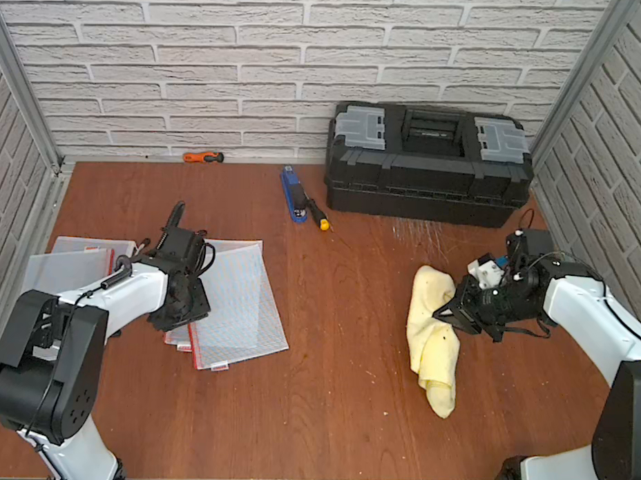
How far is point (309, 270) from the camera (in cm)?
104.0
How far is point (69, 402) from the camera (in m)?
0.47
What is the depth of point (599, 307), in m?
0.56
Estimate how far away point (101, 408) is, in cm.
86.2
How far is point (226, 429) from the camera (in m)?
0.84
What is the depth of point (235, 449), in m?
0.82
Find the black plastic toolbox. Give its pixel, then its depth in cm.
(454, 170), 98.7 cm
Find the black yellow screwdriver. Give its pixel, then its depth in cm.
(322, 223), 108.7 cm
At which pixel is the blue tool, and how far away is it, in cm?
(298, 203), 109.1 cm
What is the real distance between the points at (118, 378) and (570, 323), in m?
0.71
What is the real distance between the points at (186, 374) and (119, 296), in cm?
37.5
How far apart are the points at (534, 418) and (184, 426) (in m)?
0.60
